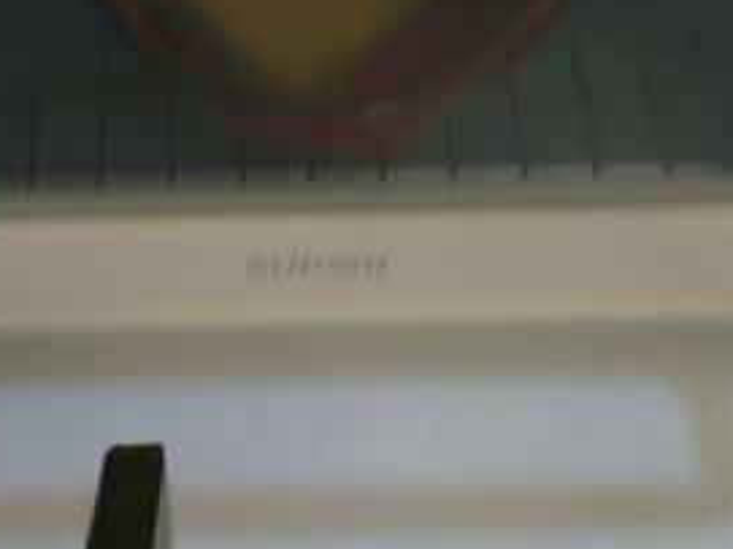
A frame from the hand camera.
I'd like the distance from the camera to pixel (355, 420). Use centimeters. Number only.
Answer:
53.0
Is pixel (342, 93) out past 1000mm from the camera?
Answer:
no
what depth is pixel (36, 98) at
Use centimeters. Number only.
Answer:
45.8
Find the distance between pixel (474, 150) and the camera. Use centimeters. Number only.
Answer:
48.4
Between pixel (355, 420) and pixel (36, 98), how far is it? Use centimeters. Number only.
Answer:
15.1
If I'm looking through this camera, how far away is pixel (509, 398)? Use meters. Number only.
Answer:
0.537
